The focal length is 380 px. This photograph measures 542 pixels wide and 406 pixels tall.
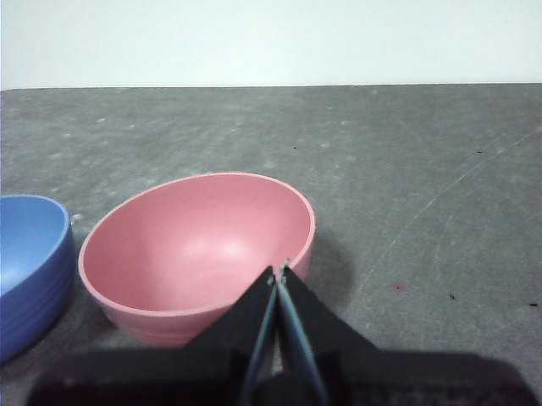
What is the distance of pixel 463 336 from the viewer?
252mm

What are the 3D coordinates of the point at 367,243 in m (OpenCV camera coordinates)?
(0.080, 0.037, 0.338)

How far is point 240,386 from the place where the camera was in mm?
69

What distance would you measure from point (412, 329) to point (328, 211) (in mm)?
152

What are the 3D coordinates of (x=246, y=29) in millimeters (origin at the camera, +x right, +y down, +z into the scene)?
(-59, -330, 732)

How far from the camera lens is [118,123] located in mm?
650

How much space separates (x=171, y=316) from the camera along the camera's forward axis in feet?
0.63

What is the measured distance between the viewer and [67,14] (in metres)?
0.79

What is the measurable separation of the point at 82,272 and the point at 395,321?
0.20m

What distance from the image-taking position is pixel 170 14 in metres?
0.75

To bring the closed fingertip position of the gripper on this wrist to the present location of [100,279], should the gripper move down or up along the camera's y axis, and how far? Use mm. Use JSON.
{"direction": "down", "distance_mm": 23}

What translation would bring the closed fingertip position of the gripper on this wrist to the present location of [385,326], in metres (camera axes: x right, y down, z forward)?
(0.074, 0.060, 0.129)

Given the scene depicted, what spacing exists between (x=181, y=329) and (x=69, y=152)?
18.22 inches

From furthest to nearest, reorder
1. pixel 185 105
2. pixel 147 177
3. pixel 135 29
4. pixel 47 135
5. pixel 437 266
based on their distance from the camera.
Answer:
pixel 135 29
pixel 185 105
pixel 47 135
pixel 147 177
pixel 437 266

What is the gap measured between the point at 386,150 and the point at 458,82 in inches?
12.97

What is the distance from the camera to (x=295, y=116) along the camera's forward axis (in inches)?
24.43

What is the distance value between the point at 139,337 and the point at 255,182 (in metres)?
0.14

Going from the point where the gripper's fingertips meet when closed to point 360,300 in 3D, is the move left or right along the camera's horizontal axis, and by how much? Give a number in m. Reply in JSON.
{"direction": "right", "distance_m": 0.061}

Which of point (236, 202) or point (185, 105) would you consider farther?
point (185, 105)

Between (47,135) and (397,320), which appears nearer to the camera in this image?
(397,320)

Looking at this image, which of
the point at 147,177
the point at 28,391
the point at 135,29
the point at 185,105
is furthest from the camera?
the point at 135,29

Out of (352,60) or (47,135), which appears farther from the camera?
(352,60)

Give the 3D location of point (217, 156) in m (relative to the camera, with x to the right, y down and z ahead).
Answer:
(-0.082, -0.062, 0.516)

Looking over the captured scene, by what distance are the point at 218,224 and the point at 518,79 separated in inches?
25.39

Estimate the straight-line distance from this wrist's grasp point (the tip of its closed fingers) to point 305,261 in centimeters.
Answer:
9.7

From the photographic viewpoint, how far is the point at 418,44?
685mm

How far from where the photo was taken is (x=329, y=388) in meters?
0.06
